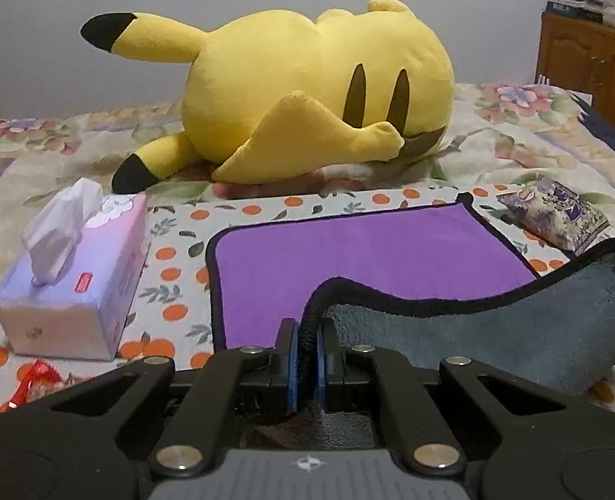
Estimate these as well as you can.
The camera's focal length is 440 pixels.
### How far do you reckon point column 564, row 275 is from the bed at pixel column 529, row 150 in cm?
Approx. 56.9 cm.

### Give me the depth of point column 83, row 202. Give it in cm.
Approx. 32.8 cm.

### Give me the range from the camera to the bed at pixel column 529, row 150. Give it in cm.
Approx. 70.0 cm.

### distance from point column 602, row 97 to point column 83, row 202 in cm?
Approx. 174.2 cm.

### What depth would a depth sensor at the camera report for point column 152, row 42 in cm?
Approx. 48.0 cm.

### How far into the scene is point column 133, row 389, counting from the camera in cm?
Approx. 8.1 cm.

